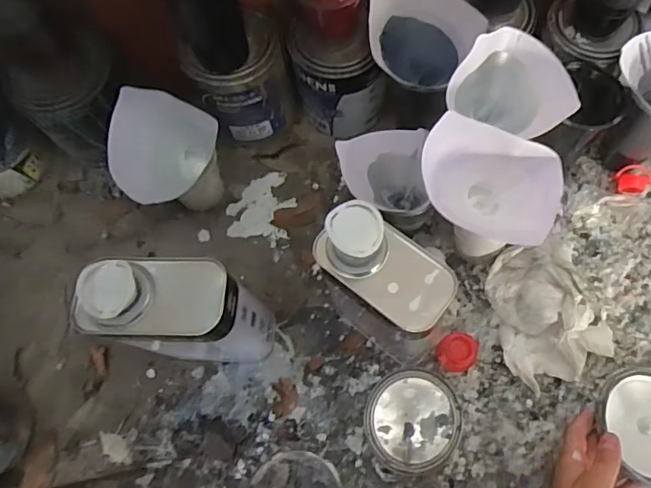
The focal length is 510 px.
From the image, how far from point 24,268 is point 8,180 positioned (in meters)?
0.116

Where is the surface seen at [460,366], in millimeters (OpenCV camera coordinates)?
(145, 130, 531)

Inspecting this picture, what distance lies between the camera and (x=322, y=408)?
0.543 meters

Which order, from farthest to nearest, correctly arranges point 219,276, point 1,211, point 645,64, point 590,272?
point 1,211
point 590,272
point 645,64
point 219,276

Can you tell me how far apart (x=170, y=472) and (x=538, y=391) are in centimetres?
37.9

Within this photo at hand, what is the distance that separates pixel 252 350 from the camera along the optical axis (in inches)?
22.49

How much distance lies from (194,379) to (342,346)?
0.523 feet

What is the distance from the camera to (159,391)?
575 millimetres

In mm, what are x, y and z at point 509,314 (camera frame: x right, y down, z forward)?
(197, 75, 520)

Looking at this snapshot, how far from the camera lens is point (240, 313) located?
1.485 ft

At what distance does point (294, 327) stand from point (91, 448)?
0.231 m

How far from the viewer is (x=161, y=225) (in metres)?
0.634

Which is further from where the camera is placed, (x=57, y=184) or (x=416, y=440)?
(x=57, y=184)

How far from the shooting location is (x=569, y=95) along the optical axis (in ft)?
1.444

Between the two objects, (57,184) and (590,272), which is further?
(57,184)

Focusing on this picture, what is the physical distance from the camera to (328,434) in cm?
53.2

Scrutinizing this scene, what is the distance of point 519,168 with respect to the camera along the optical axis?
449 millimetres

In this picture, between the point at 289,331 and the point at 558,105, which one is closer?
the point at 558,105

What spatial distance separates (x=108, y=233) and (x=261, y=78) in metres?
0.264

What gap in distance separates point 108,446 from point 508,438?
404 mm

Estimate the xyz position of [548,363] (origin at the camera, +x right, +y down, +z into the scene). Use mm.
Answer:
(233, 124, 508)

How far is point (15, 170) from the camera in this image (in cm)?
64.0

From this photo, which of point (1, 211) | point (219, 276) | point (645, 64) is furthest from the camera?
point (1, 211)
